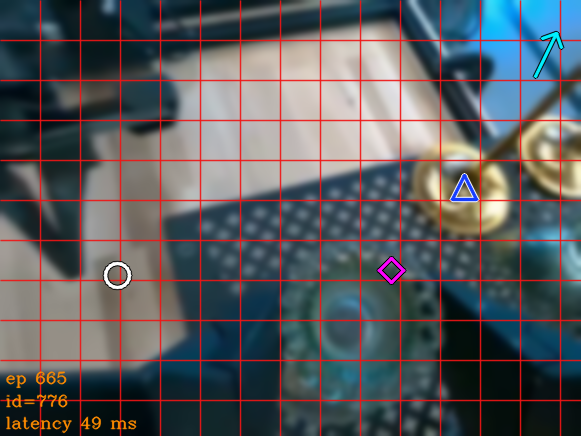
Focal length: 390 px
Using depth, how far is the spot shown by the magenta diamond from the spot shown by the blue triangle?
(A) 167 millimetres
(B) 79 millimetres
A
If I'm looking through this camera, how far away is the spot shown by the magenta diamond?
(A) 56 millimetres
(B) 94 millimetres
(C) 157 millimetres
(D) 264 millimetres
B
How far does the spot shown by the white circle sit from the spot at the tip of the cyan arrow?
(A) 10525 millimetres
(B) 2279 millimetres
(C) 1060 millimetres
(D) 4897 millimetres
B
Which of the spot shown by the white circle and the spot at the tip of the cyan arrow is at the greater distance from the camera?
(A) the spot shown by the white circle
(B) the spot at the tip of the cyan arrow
B
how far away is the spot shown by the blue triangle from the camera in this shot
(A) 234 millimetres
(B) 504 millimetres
A
